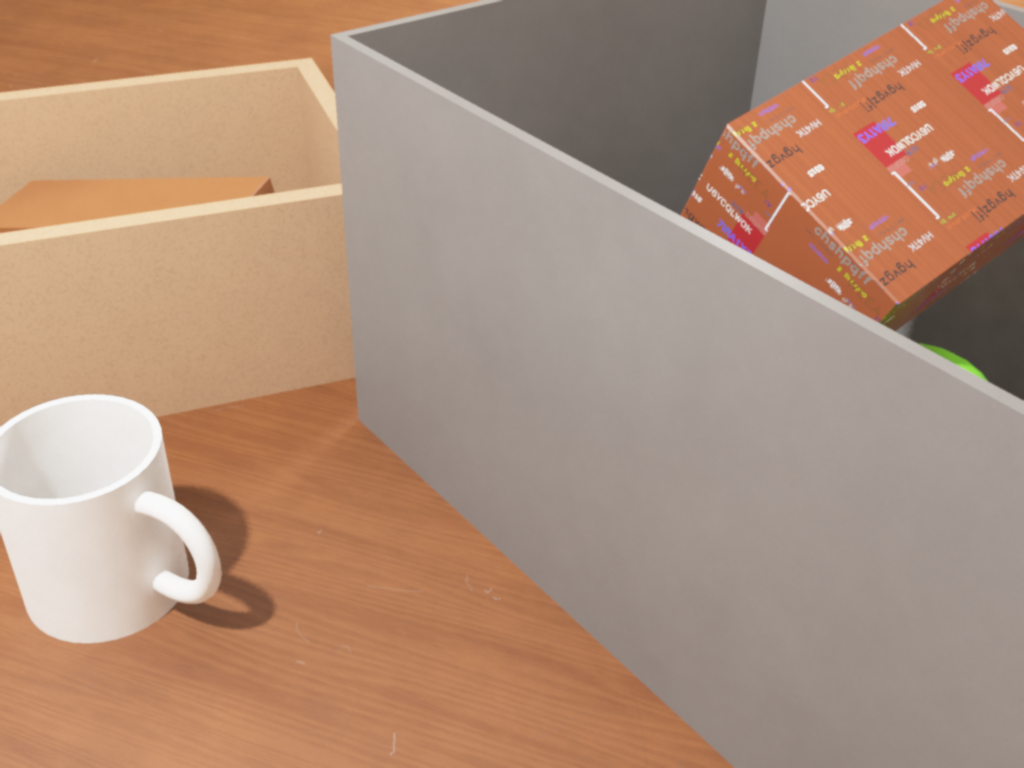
Let me know the depth of the surface at <41, 359>. Measure in millimeters. 598
Could you work out the distance between the surface at <226, 354> and the mug at <105, 534> in millimeters? 177
I want to know how far the surface at <248, 75> is from the camera. Measure in millimeters. 745
how far behind the mug at <105, 534>, depth-wise, is the surface at <45, 216> in millimeters? 193
